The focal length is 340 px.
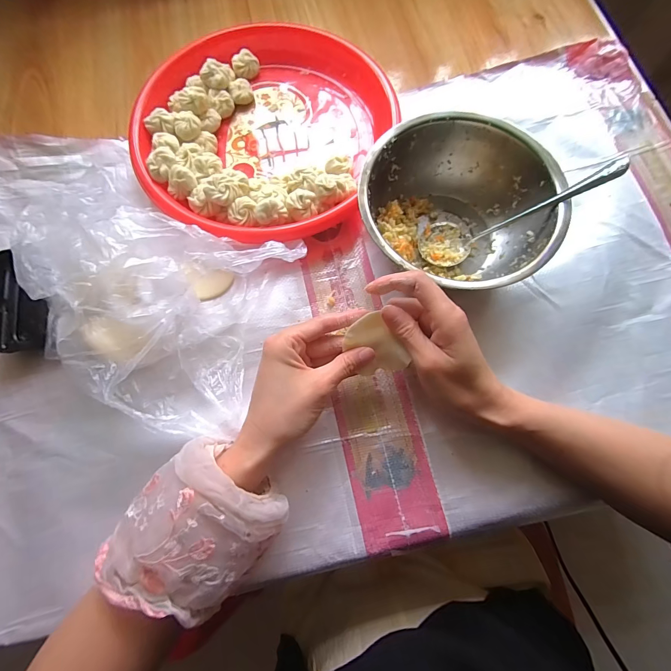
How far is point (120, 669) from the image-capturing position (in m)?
0.229

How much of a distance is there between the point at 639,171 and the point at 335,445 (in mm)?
466

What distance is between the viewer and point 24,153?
1.265 ft

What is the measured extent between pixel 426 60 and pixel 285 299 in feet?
1.276

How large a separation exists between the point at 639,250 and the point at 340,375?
1.177 feet

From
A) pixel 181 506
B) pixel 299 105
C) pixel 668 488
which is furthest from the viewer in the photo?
pixel 299 105

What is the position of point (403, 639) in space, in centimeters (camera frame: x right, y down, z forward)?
(6.1, 27.4, 30.5)

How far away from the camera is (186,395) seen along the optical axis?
1.065ft

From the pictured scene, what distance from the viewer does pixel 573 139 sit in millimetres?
407

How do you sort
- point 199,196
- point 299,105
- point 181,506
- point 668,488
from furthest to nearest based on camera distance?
point 299,105 > point 199,196 > point 668,488 > point 181,506

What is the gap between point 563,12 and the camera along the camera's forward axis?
476mm

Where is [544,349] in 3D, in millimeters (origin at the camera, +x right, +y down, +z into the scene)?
(206, 14, 334)

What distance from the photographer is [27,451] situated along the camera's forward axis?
0.316m

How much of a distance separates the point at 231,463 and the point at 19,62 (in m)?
0.612

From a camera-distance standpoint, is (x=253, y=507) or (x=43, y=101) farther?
(x=43, y=101)

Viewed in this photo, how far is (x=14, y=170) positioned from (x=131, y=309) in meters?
0.265

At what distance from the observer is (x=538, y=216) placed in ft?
1.097

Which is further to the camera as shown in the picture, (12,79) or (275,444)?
(12,79)

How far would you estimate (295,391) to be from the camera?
26.1 cm

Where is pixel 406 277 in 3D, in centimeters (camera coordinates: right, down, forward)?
(5.5, -4.5, 26.4)

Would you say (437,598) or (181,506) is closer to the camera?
(181,506)

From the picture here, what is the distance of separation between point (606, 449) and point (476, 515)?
4.58 inches

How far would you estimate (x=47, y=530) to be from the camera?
0.979 feet
